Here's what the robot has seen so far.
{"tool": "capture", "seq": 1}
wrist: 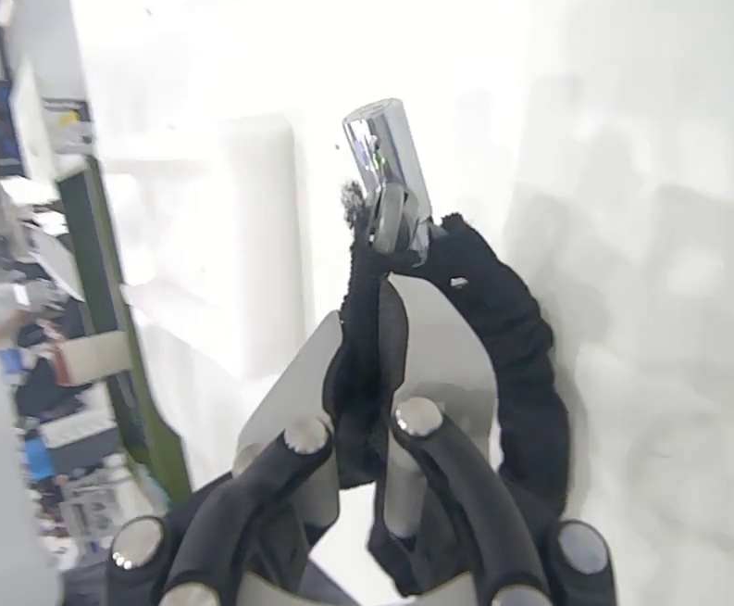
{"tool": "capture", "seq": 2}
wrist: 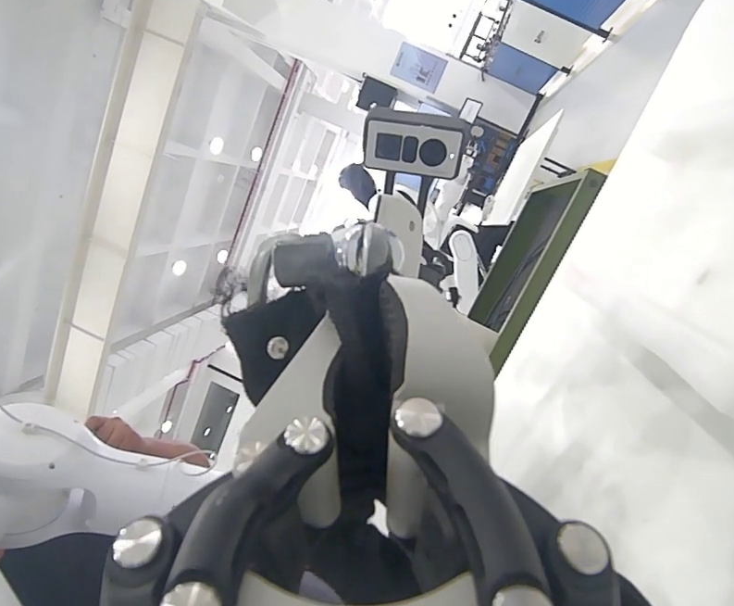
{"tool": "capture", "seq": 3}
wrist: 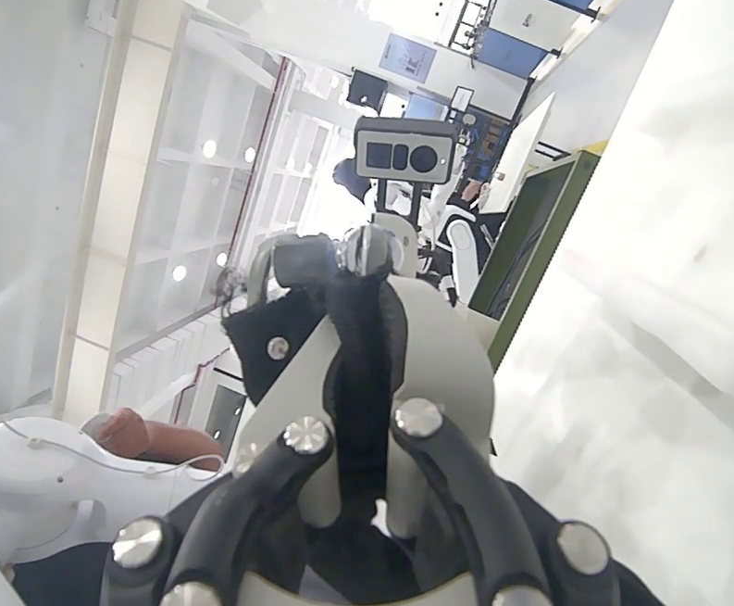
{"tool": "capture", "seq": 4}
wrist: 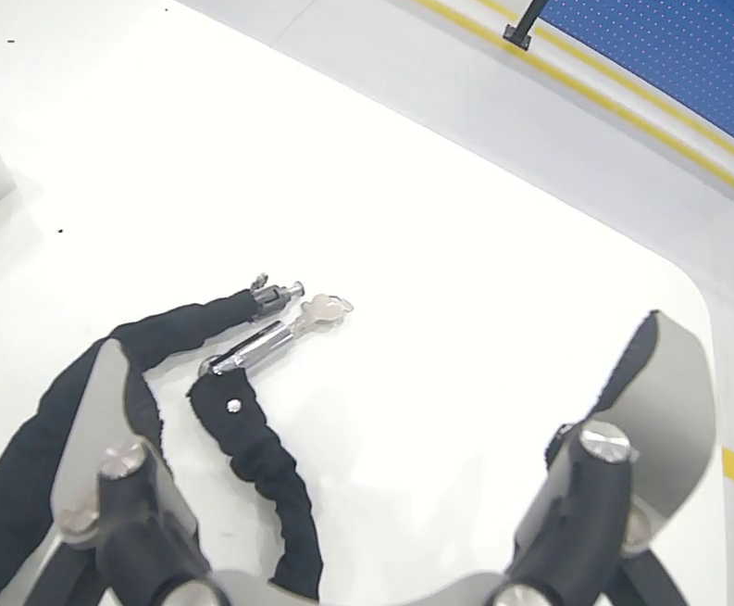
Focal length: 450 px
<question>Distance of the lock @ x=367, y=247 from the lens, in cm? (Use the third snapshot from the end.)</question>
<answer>Approximately 12cm</answer>
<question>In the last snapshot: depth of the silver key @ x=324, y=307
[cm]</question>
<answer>Approximately 30cm</answer>
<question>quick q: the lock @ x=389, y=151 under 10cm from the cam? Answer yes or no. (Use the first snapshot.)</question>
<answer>No</answer>
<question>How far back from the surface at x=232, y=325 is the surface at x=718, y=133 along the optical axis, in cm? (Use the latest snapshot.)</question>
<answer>Approximately 191cm</answer>
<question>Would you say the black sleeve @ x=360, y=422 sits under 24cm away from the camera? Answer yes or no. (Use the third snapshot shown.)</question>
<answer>Yes</answer>
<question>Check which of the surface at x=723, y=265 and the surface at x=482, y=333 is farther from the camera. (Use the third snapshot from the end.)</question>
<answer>The surface at x=482, y=333</answer>
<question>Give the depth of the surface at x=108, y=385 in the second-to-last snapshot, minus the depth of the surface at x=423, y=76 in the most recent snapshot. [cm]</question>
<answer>287cm</answer>
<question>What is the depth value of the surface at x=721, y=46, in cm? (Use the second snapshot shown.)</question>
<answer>Approximately 41cm</answer>
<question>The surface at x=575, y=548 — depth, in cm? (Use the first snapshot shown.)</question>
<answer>Approximately 7cm</answer>
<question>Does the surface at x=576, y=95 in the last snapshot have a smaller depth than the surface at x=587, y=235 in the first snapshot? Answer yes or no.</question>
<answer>No</answer>
